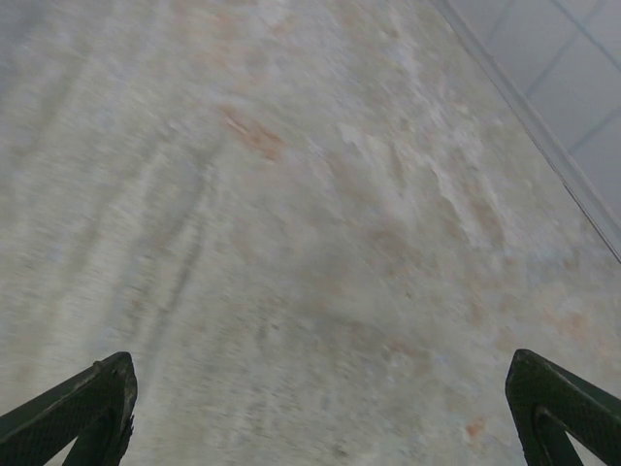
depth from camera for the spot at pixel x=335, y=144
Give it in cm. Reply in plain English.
In camera coordinates, the spot at pixel x=335, y=144 has a depth of 24.2 cm.
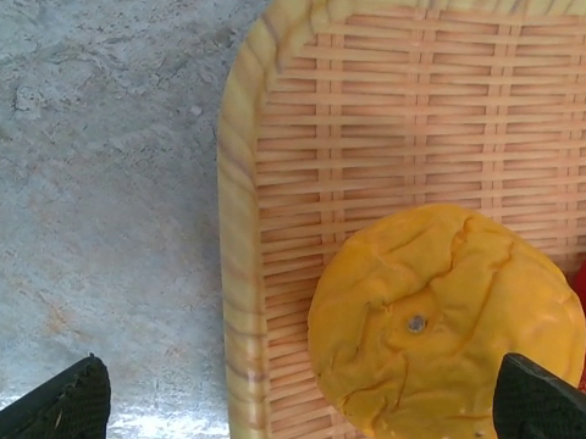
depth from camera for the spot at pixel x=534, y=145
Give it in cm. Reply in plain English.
In camera coordinates, the spot at pixel x=534, y=145 has a depth of 17.1 cm.
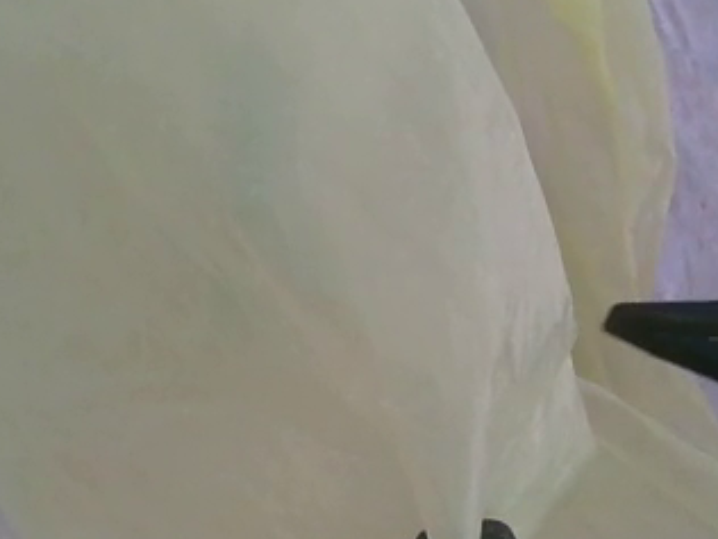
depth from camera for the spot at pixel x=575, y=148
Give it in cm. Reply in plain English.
In camera coordinates, the spot at pixel x=575, y=148 has a depth of 37.0 cm.
